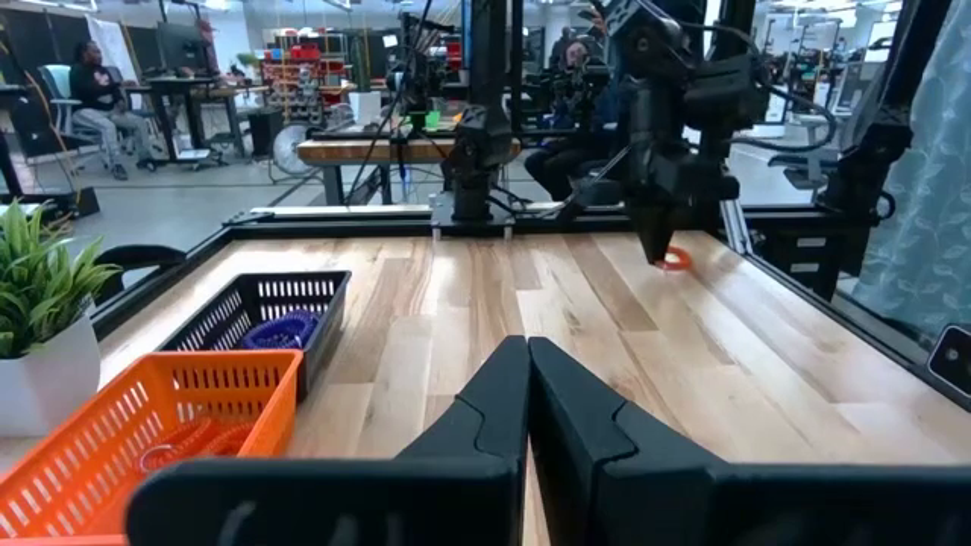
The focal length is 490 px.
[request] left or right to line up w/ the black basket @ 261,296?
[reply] left
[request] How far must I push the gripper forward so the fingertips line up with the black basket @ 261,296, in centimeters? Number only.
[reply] 35.4
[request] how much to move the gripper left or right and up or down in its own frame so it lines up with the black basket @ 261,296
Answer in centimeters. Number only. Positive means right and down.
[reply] -23.8, 12.8
